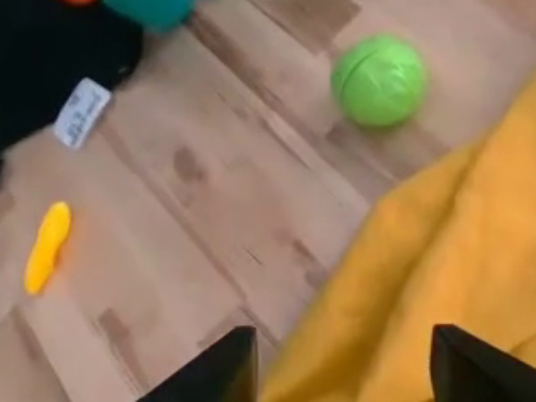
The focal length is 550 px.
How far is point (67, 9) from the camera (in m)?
0.429
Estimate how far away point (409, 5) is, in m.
0.344
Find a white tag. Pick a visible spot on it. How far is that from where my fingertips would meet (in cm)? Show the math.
Where the fingertips would meet: at (353, 347), depth ≈ 10.9 cm
White tag: at (90, 99), depth ≈ 41.0 cm
Ahead = object depth - fingertip depth = 41.0 - 10.9 = 30.1 cm
Right of the fingertips ≈ -16.7 cm
Down from the fingertips ≈ -13.4 cm
Straight-line distance = √(ahead² + right² + down²) = √(30.1² + (-16.7)² + (-13.4)²) = 36.9 cm
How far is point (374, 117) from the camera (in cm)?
30.5
